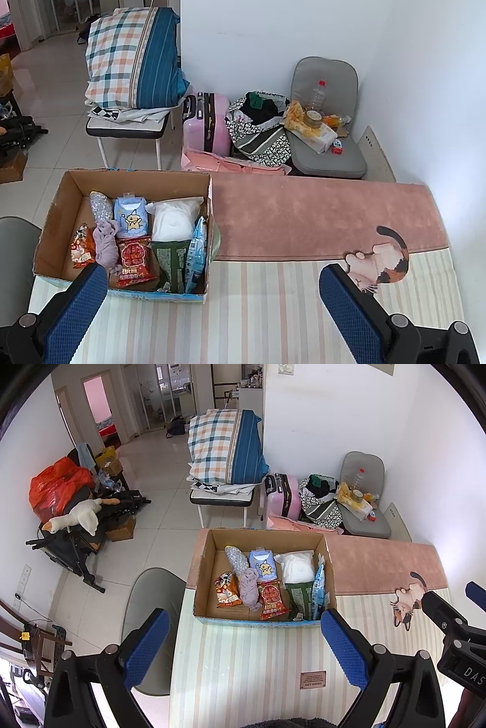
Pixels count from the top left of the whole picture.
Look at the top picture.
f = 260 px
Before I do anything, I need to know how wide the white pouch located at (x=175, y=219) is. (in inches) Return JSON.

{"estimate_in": 3.7}

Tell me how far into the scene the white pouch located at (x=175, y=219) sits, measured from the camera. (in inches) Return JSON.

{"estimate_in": 20.2}

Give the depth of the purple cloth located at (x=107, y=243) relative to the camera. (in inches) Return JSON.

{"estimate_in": 18.7}

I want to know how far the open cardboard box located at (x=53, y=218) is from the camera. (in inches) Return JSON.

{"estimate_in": 18.4}

